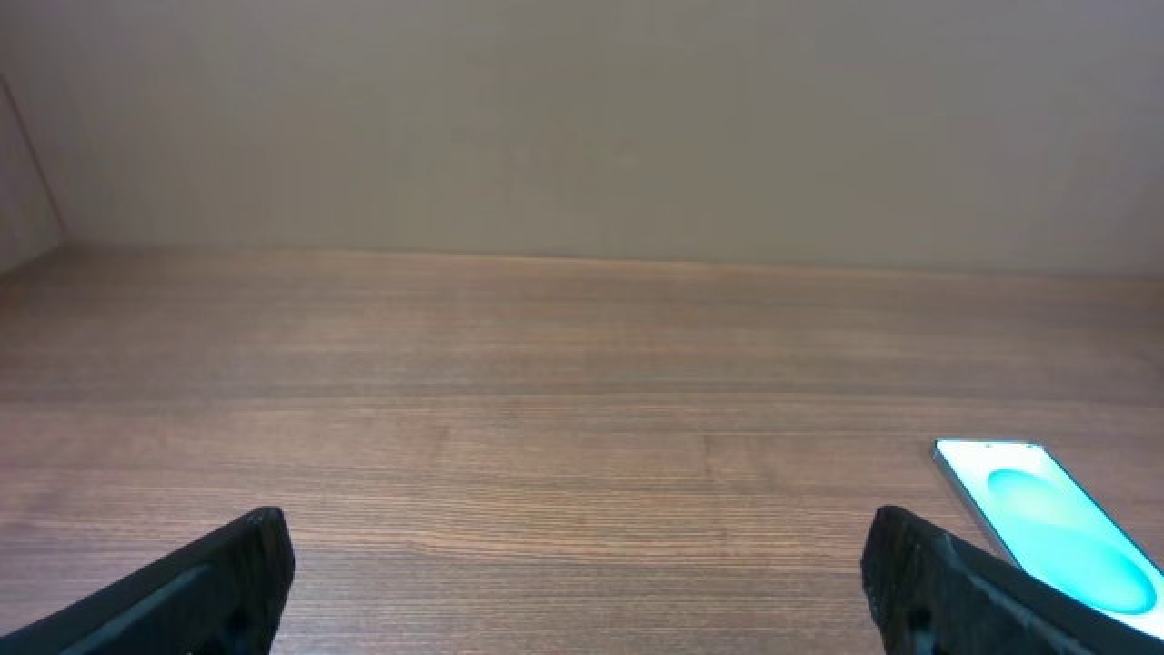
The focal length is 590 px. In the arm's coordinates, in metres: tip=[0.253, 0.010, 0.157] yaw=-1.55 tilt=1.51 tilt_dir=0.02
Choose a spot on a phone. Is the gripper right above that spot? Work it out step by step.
Phone: at (1048, 526)
Where the gripper would land: below the picture
Error right in the picture ≈ 0.260 m
Error up in the picture ≈ 0.158 m
Picture right, in the arm's axes = (cos(yaw), sin(yaw)) = (cos(-1.55), sin(-1.55)) = (0.021, -1.000)
Picture up, in the arm's axes = (-sin(yaw), cos(yaw)) = (1.000, 0.021)
Move = error right × picture right + error up × picture up = 0.260 × (0.021, -1.000) + 0.158 × (1.000, 0.021) = (0.163, -0.257) m
New position = tip + move = (0.253, 0.010) + (0.163, -0.257) = (0.416, -0.247) m
Length of the move = √(0.163² + (-0.257)²) = 0.304 m
Lined up (within 0.02 m)? 0.304 ≥ 0.02, so no
